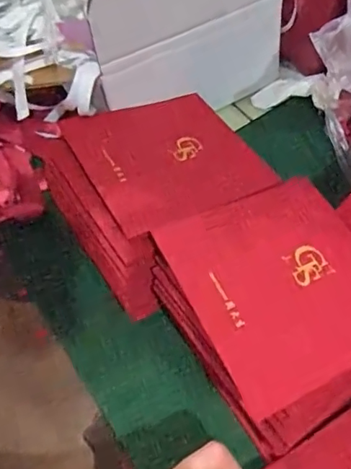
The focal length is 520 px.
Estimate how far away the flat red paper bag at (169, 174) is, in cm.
43.6
